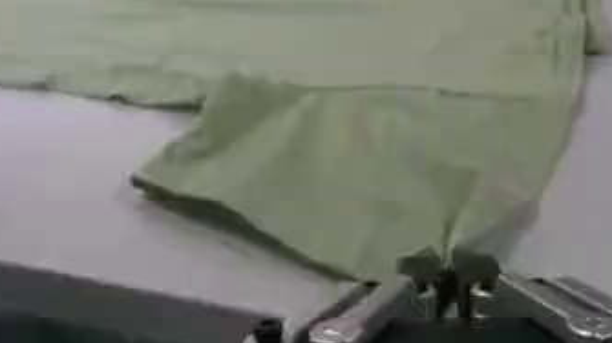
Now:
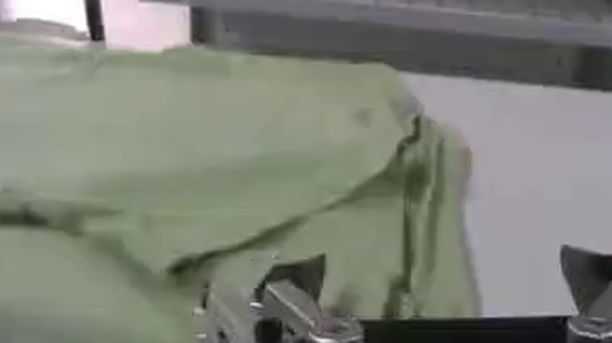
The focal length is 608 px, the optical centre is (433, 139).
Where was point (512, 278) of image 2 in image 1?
out of view
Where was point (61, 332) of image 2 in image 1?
[382, 33]
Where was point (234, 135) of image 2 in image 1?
out of view
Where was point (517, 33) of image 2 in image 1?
out of view
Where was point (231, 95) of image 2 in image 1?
out of view
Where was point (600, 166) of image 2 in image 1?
out of view
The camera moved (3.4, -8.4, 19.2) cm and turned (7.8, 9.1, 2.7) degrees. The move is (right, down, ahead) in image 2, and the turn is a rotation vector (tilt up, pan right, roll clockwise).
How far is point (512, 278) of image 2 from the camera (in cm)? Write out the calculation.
In image 1: out of view, so can't triangulate
Depth ~ 28.2 cm
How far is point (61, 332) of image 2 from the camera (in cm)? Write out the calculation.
In image 1: (382, 33)
Lens distortion: small
Corrected for the turn = (382, 33) rotated by (-7.8, -9.1, -2.7) degrees = (281, 120)
Disparity in x = 281 - 61 = 220 px
Pixels from centre = 281 - 433 = -152 px
Depth = (focal length * move right - pixels from centre * move ahead) / disparity = (608 * 3.4 - (-152) * 19.2) / 220 = (2067.2 - (-2918.4)) / 220 = 4985.6 / 220 = 22.7 cm
